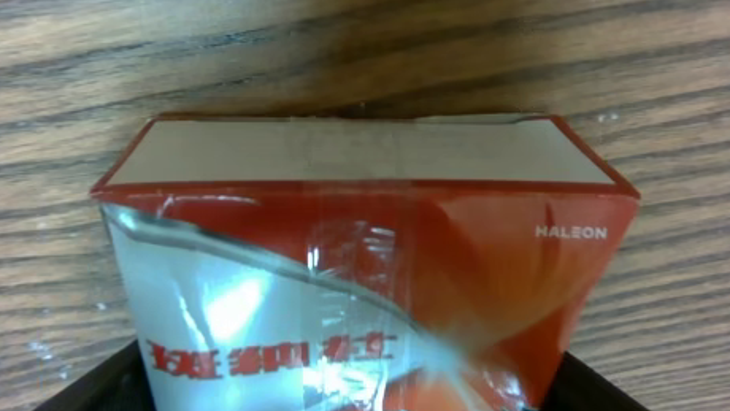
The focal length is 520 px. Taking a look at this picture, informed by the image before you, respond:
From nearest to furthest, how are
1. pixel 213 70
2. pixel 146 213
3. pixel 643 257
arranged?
pixel 146 213 → pixel 213 70 → pixel 643 257

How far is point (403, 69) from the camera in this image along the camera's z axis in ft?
0.283

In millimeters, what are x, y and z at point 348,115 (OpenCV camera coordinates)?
(-3, -16, 90)

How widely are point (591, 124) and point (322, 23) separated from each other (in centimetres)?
5.1

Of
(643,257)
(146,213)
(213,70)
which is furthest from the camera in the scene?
(643,257)

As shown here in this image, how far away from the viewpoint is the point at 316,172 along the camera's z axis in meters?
0.067

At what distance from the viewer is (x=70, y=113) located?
0.282 ft

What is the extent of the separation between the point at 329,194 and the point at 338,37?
0.033 meters

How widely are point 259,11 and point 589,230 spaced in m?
0.058

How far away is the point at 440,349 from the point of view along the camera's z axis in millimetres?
71

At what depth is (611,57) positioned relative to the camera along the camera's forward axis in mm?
88

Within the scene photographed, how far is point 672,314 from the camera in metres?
0.121

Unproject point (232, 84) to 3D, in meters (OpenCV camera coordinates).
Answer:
(-0.023, -0.021, 0.086)

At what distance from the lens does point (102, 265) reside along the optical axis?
0.104 meters

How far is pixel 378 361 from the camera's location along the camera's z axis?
7.1 cm

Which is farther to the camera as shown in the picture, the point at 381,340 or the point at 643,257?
the point at 643,257

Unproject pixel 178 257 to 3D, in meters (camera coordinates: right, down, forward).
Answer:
(-0.023, 0.007, 0.064)

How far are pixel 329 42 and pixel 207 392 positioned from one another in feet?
0.185

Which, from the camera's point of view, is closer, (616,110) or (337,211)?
(337,211)

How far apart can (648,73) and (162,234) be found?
83mm

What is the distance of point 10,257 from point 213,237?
66 millimetres

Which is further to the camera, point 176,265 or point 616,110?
point 616,110

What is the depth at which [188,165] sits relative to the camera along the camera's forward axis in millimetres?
67
